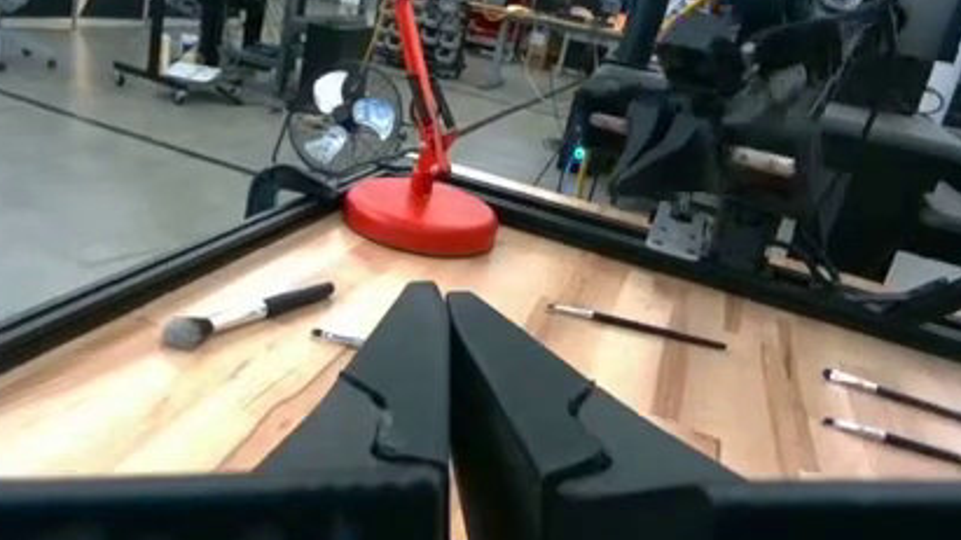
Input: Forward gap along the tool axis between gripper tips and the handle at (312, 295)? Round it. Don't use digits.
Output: thirty centimetres
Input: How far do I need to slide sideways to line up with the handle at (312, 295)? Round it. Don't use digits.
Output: five centimetres to the left
